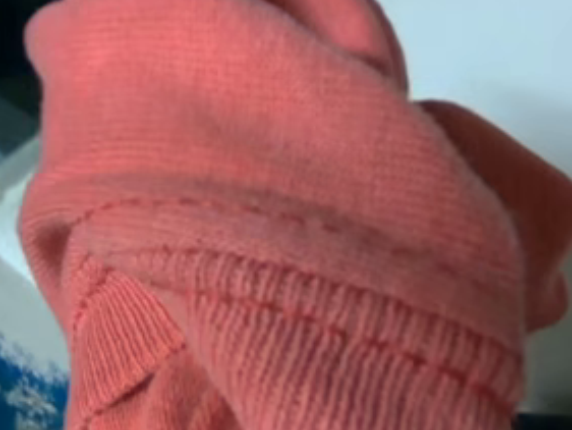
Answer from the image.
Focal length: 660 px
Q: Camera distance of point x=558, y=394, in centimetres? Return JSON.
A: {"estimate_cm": 41.7}
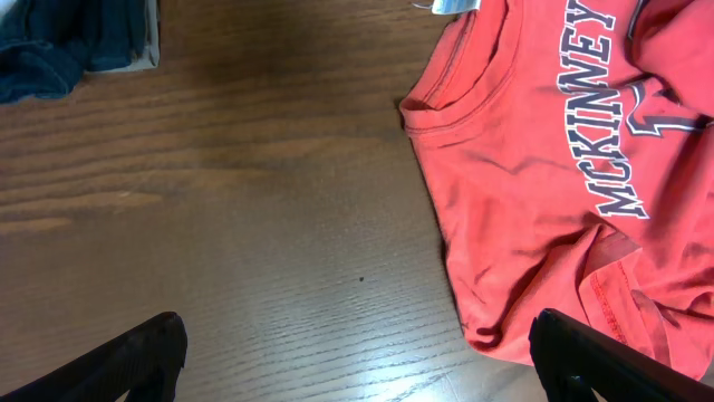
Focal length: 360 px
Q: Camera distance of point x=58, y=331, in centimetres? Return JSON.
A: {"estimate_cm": 24.4}
